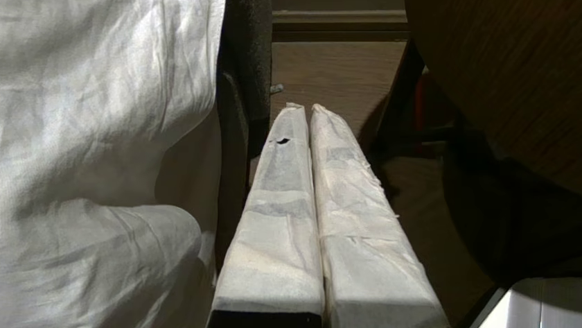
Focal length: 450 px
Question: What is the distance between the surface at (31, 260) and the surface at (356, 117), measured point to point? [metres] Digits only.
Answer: 0.843

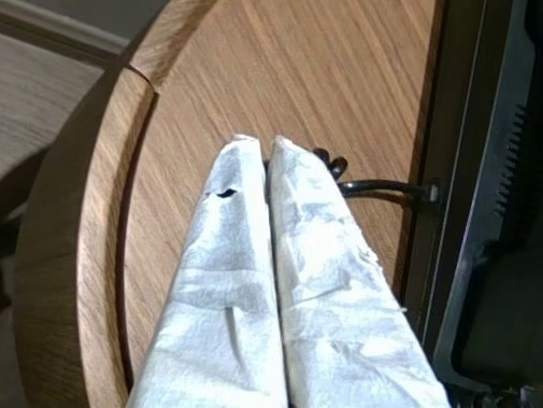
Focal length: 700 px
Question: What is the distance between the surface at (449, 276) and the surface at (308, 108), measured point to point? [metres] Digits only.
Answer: 0.099

